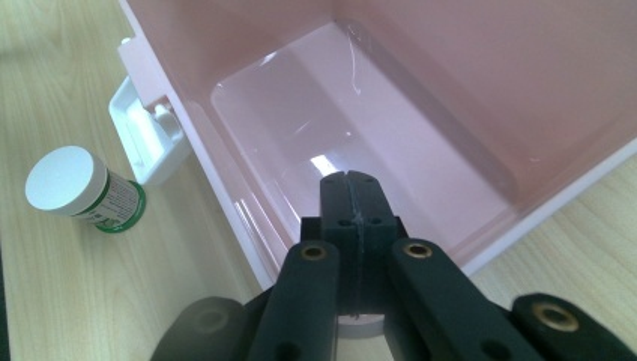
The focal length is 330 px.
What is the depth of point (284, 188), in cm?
22.4
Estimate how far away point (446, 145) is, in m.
0.223
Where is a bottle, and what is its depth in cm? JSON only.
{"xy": [74, 188], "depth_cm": 18.4}
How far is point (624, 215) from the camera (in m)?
0.197
